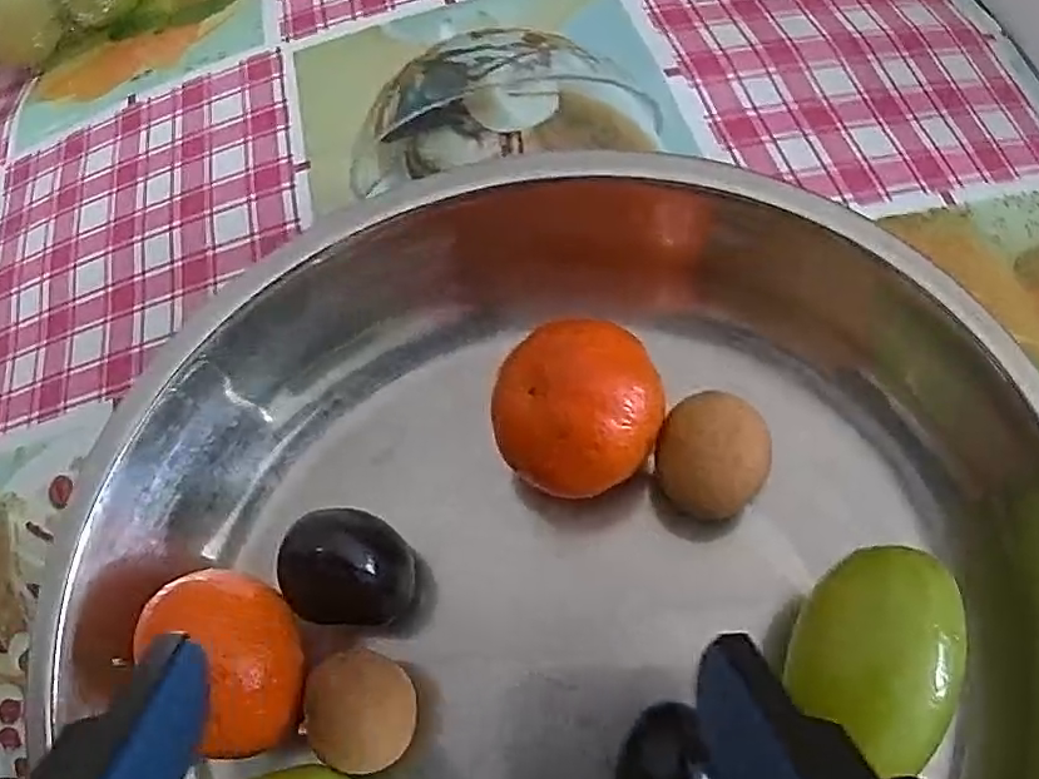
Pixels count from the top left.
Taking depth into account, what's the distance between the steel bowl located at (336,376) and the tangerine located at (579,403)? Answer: ~6.5 cm
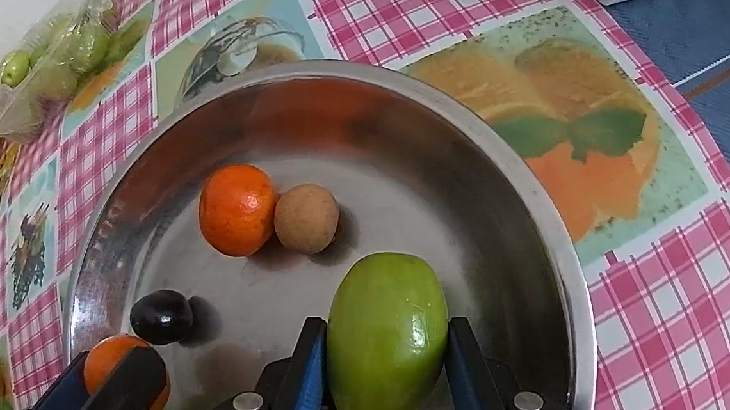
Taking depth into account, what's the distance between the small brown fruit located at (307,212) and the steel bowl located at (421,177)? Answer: ~4.4 cm
